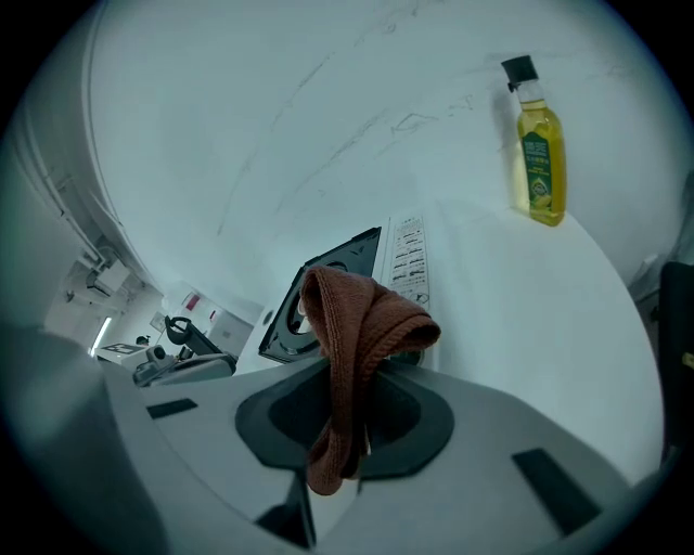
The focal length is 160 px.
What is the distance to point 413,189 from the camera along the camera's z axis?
0.224 m

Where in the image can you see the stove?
(312, 269)

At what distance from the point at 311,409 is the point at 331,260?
0.238m

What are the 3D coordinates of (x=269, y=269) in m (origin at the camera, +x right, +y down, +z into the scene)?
(-0.266, -0.028, 0.509)

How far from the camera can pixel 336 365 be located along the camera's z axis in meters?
0.079

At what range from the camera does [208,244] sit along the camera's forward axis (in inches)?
19.37

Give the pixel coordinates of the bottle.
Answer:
(537, 146)

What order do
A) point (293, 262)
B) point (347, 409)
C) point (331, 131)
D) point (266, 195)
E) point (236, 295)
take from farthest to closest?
point (236, 295) → point (293, 262) → point (266, 195) → point (331, 131) → point (347, 409)

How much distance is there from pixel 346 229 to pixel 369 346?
0.268 meters

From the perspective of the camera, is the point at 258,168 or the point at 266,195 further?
the point at 266,195

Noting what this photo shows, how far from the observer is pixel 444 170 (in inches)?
7.48

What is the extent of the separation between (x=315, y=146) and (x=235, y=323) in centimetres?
155.6

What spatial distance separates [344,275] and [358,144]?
0.211 m

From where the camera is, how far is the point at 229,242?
1.476 feet

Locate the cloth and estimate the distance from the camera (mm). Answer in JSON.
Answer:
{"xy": [348, 359], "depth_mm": 80}

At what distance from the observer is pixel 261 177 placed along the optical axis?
263 millimetres

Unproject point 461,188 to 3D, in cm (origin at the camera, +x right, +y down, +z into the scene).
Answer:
(16.8, -13.5, 19.9)

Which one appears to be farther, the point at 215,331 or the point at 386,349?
the point at 215,331

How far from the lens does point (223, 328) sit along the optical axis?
118.1cm

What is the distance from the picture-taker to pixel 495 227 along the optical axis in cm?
19.7
